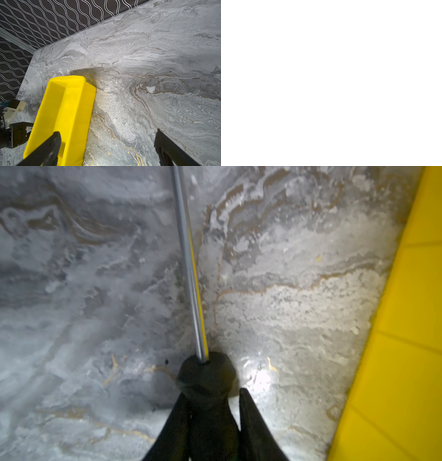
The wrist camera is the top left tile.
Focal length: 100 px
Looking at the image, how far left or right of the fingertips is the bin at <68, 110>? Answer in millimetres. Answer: Looks like 145 millimetres left.
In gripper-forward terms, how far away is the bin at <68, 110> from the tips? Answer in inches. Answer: About 8.4 inches along the axis.
